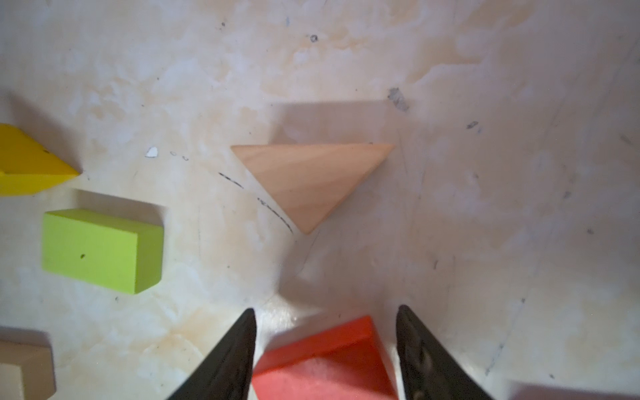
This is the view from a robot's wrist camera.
The forward offset of the lime brick at pixel (105, 250) from the gripper's fingertips along the tool axis is 2.5 centimetres.
Compared with the jaws, the lime brick at pixel (105, 250) is off to the left.
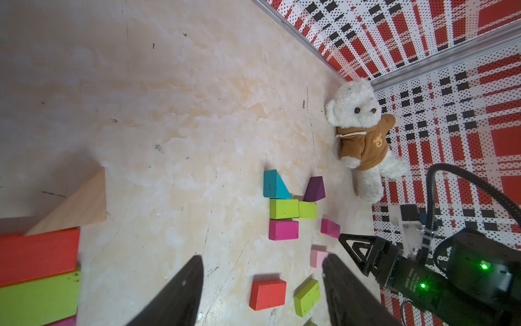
The forward offset of the lime brick at pixel (283, 207) from the gripper's fingertips along the tool axis is 17.8 centimetres.
Compared with the jaws, the lime brick at pixel (283, 207) is off to the right.
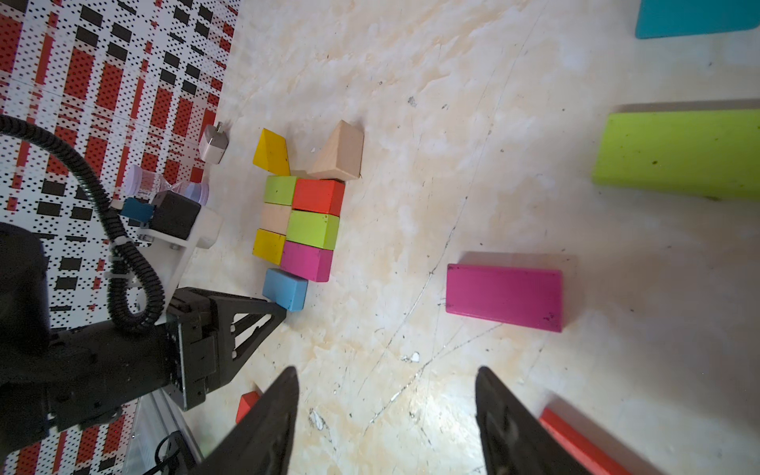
The forward offset of the magenta block at pixel (513, 295) from the gripper's fingertips along the tool axis is 5.1 centimetres.
Compared with the jaws, the magenta block at pixel (513, 295) is off to the right.
